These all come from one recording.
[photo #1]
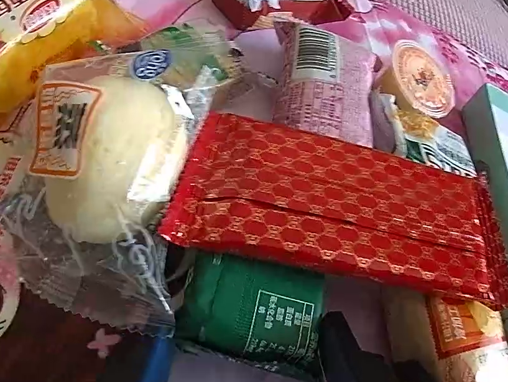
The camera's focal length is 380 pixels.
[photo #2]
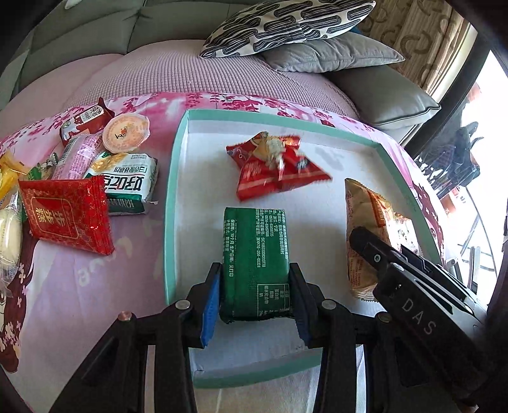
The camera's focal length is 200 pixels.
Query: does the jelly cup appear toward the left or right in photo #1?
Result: Right
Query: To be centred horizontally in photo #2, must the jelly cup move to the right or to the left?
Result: Right
